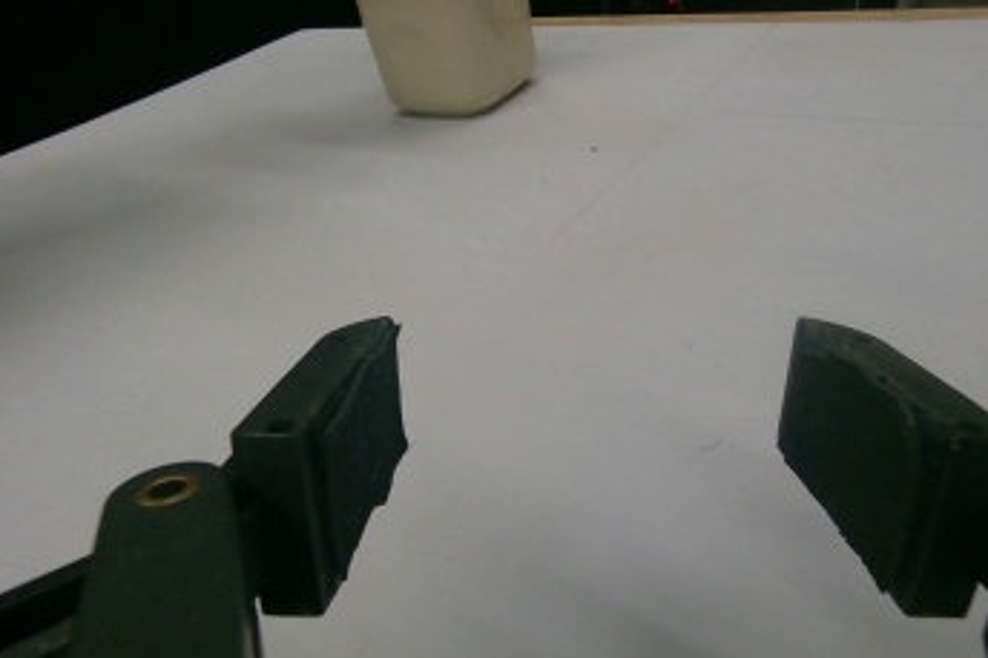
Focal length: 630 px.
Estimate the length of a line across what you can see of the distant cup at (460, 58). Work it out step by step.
Actual span ≈ 9.8 cm
Edges: (374, 58), (535, 58)
Span in pixels = 535 - 374 = 161 px
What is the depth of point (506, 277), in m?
0.24
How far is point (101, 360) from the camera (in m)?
0.24
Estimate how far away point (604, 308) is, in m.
0.21
